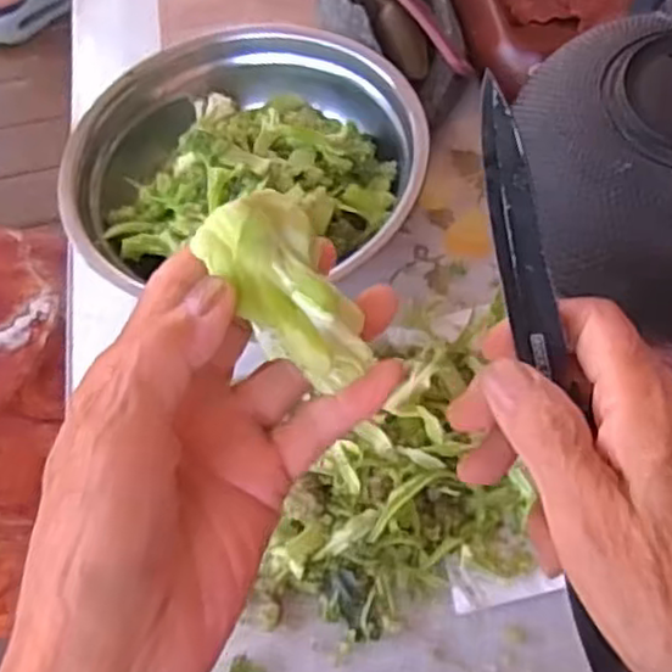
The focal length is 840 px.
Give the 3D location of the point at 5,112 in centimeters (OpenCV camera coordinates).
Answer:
(-44.0, -30.2, 114.2)

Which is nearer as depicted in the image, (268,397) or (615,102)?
(268,397)

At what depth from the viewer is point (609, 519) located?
0.768 feet

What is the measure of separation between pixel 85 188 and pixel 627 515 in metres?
0.36

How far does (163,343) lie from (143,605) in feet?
0.23

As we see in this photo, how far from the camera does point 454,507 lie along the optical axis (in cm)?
40.5

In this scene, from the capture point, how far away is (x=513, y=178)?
0.27 meters

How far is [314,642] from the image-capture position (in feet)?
1.28

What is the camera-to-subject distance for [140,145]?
1.641 ft

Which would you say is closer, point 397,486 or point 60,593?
point 60,593

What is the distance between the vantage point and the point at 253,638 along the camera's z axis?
0.39m

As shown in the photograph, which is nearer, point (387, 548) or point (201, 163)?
point (387, 548)

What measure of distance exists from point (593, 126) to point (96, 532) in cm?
25.9

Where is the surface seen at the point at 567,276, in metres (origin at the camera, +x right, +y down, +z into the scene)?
(0.105, -0.027, 0.370)

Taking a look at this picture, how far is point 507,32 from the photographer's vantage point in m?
0.50

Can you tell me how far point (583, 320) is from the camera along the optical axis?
0.27 metres

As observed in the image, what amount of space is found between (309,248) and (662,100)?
0.21m

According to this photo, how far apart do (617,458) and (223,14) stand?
0.47 metres

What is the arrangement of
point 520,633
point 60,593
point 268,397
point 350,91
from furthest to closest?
point 350,91, point 520,633, point 268,397, point 60,593

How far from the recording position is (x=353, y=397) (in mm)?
278

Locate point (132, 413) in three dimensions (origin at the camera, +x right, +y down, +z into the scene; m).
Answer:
(-0.056, 0.020, 0.242)

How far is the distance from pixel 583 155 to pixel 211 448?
0.662 feet

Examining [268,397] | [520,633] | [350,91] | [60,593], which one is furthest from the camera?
[350,91]
